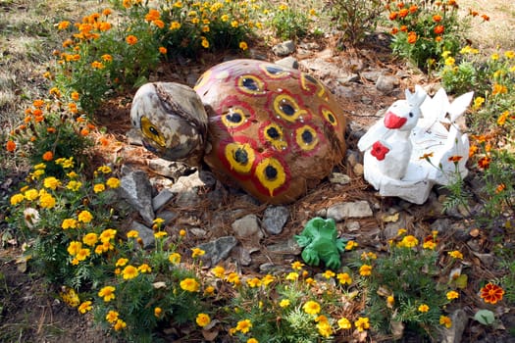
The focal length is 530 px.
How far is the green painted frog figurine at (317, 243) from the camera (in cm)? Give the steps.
Endpoints: (318, 216), (318, 266)
True size ≈ 28.0 cm
Size in pixels = 266 - 216 = 50 px
Depth = focal length · true size / size in pixels = 530 · 28.0 / 50 = 296.8 cm
